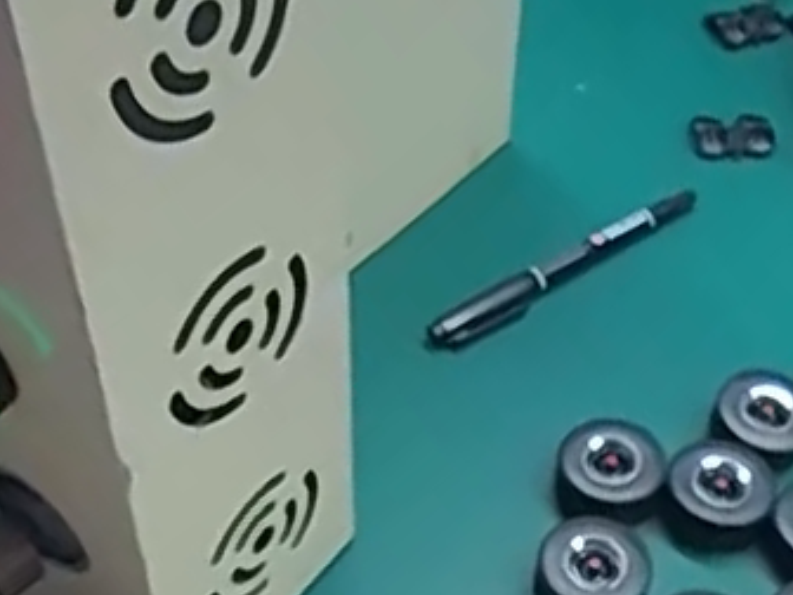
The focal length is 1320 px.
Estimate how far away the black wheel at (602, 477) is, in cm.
46.9
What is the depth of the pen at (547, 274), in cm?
54.0
